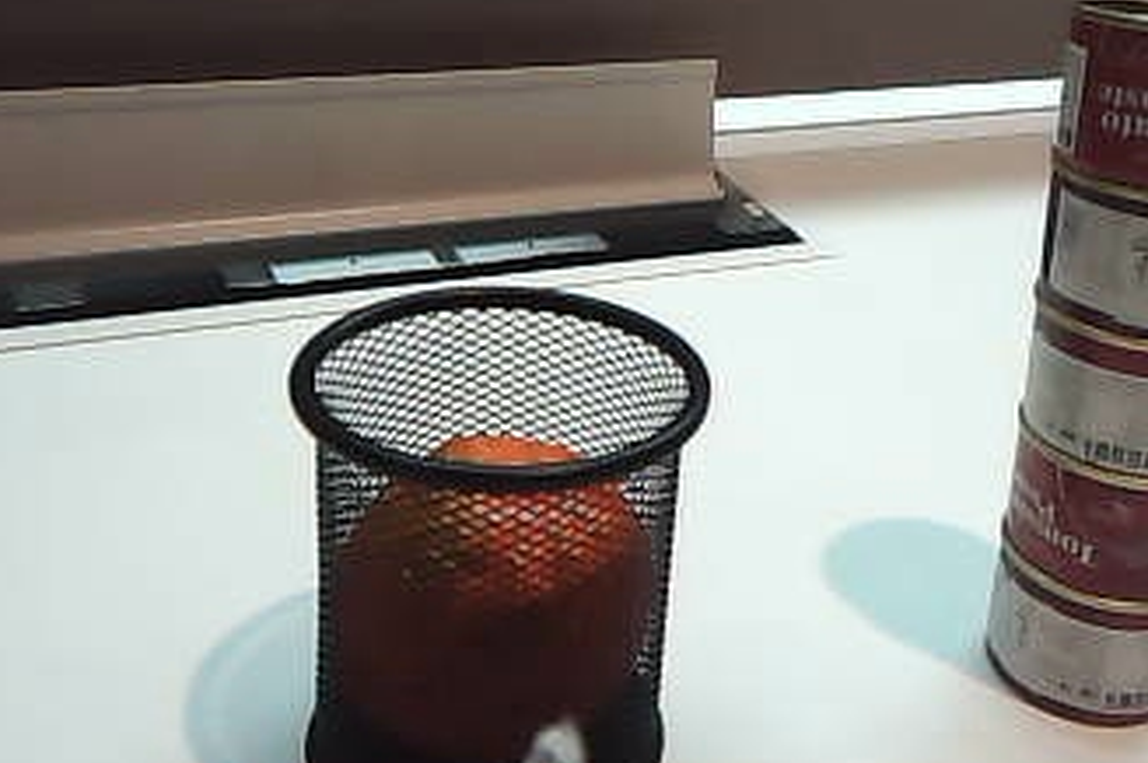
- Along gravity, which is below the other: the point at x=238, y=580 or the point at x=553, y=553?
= point at x=238, y=580
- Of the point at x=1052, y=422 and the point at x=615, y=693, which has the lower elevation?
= point at x=615, y=693
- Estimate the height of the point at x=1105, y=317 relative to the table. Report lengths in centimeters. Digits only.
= 11.0
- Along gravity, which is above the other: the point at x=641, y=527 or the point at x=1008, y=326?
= point at x=641, y=527
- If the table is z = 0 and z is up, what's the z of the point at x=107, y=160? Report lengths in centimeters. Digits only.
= 2.5
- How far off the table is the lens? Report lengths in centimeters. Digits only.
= 26.1
